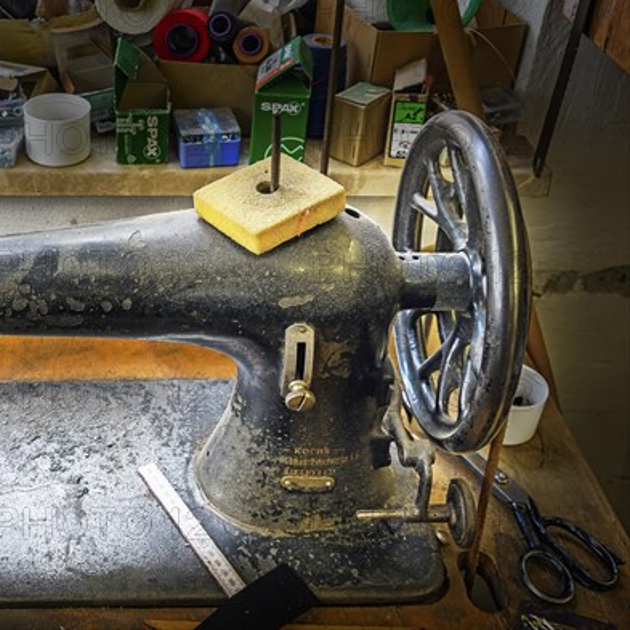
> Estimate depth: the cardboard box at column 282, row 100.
About 117.7 centimeters
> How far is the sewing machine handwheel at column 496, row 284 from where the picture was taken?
About 80.1 centimeters
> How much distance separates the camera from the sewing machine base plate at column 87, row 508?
About 97.4 centimeters
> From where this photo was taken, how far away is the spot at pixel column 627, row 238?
About 135.6 centimeters
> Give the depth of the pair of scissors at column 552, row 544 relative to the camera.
About 95.2 centimeters
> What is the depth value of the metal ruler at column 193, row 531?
About 96.2 centimeters
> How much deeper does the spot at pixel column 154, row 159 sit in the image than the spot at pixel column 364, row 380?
About 32.9 centimeters
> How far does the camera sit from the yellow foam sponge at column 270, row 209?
About 87.9 centimeters
